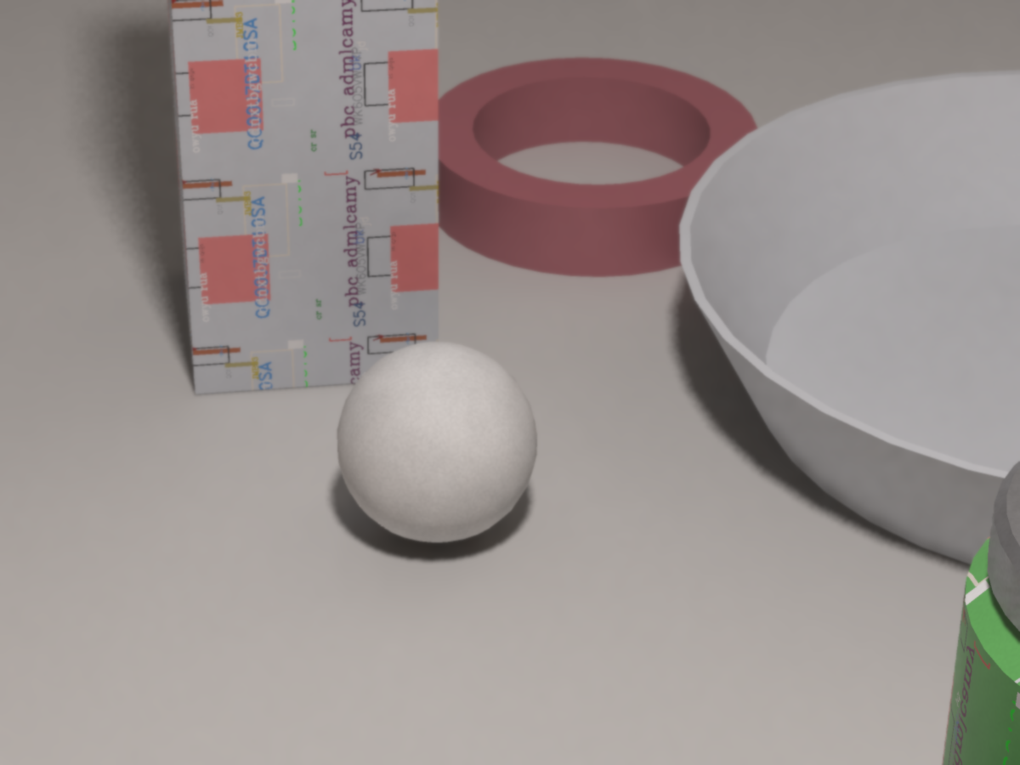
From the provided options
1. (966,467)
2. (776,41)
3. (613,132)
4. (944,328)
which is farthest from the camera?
(776,41)

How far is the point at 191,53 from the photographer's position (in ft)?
2.26

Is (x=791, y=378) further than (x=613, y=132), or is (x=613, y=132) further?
(x=613, y=132)

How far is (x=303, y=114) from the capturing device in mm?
702

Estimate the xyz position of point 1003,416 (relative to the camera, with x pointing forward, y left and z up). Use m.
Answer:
(0.733, -0.138, -0.010)

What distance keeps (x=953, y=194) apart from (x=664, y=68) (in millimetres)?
112

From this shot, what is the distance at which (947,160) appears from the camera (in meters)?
0.82

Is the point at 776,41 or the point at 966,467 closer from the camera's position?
the point at 966,467

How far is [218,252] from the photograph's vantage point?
28.37 inches

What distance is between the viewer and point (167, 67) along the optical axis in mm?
926

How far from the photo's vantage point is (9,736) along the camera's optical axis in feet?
2.02

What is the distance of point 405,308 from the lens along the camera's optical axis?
2.424 feet

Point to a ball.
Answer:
(437,442)

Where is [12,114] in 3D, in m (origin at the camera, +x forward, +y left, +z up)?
(0.894, 0.170, 0.092)

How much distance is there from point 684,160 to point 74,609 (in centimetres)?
29.6

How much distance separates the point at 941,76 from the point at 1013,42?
14.1 centimetres

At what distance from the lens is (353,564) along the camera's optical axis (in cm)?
67.7

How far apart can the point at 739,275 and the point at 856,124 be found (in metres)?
0.08
